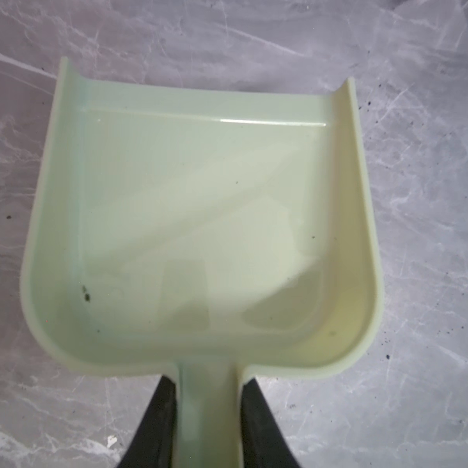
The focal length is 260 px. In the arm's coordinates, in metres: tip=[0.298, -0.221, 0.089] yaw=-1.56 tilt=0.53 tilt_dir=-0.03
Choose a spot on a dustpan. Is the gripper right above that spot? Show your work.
Dustpan: at (202, 268)
Spot straight below the gripper: (205, 380)
Gap right in the image ≈ -0.001 m
Gap up in the image ≈ 0.036 m
Image right, in the arm's axes = (cos(yaw), sin(yaw)) = (cos(-1.56), sin(-1.56)) = (0.011, -1.000)
Image up, in the arm's axes = (-sin(yaw), cos(yaw)) = (1.000, 0.011)
Move = gap right × image right + gap up × image up = -0.001 × (0.011, -1.000) + 0.036 × (1.000, 0.011) = (0.036, 0.001) m
New position = tip + move = (0.298, -0.221) + (0.036, 0.001) = (0.334, -0.220) m
Distance to move = √(0.036² + 0.001²) = 0.036 m
Lined up (within 0.02 m)? 0.036 ≥ 0.02, so no
